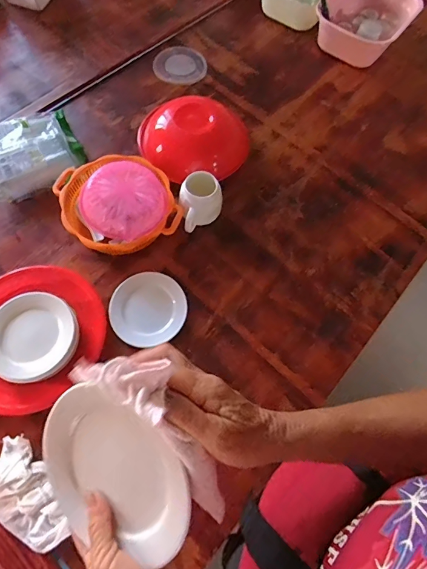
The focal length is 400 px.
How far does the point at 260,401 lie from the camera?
2.502ft

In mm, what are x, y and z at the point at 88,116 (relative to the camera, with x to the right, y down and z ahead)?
(-309, -418, 943)

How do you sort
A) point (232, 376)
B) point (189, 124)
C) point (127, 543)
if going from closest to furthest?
point (127, 543), point (232, 376), point (189, 124)

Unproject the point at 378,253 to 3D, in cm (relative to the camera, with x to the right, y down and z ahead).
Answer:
(35.7, -7.1, 85.9)

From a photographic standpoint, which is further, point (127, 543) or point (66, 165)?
point (66, 165)

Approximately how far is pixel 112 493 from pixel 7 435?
418 mm

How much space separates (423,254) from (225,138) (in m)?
0.491

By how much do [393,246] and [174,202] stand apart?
47.4cm

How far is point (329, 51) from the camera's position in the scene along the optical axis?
1.056 metres

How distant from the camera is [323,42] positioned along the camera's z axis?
1040 millimetres

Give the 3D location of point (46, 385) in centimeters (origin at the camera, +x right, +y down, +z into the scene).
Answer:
(-28.9, 17.1, 72.4)

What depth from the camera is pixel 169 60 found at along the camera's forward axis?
39.45 inches

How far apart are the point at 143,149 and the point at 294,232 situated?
39.0 centimetres

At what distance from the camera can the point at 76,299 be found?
0.777m

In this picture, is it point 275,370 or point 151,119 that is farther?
point 151,119

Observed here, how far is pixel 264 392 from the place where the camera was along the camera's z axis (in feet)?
2.510

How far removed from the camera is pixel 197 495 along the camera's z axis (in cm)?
32.9

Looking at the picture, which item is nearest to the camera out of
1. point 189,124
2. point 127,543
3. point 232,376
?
point 127,543

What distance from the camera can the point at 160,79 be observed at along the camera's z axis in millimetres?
1011

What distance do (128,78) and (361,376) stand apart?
3.103 feet

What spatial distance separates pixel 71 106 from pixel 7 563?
89.7 centimetres

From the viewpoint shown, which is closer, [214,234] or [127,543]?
[127,543]

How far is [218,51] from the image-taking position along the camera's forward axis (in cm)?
102.9
